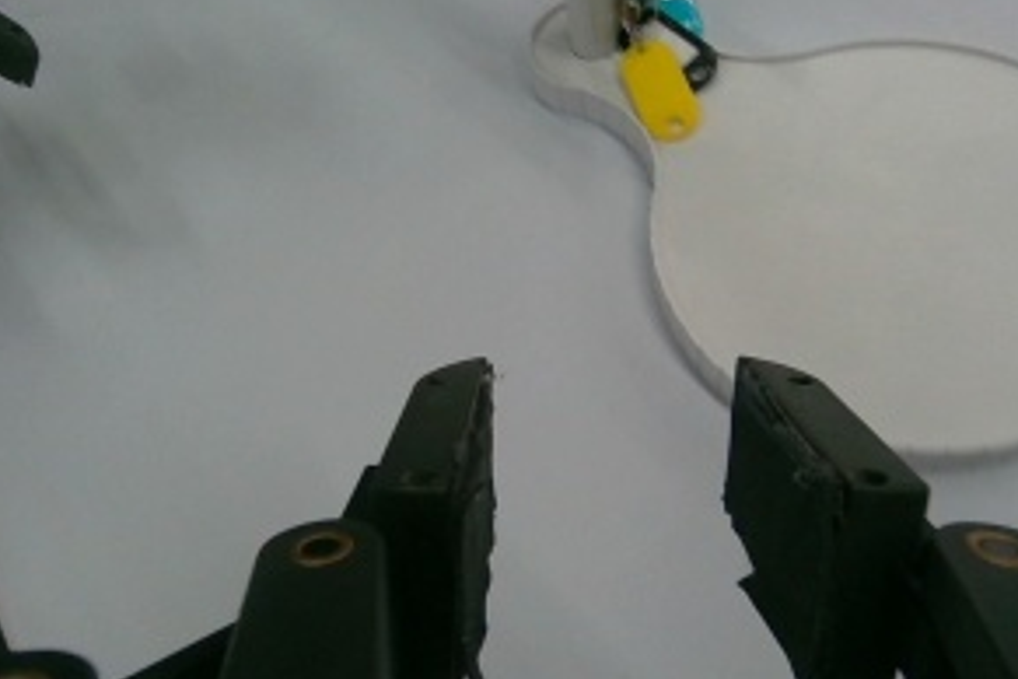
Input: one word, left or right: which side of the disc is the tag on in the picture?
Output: Left.
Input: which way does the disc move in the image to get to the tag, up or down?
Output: Up.
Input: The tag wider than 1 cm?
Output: Yes.
